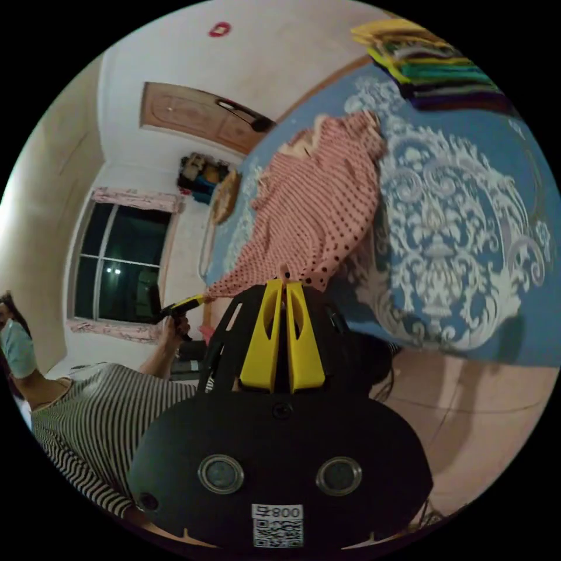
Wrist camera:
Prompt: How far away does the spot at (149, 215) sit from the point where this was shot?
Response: ~333.5 cm.

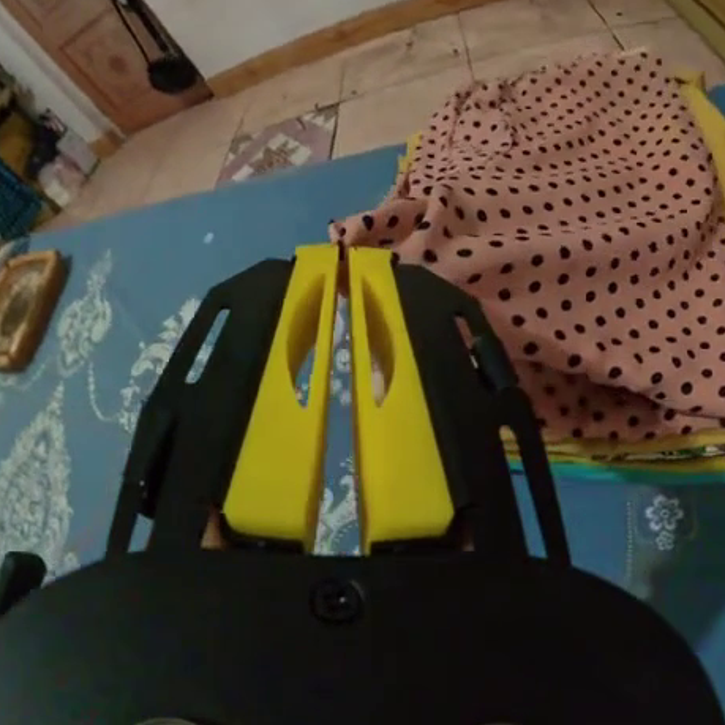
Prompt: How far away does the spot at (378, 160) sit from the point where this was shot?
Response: ~86.6 cm.

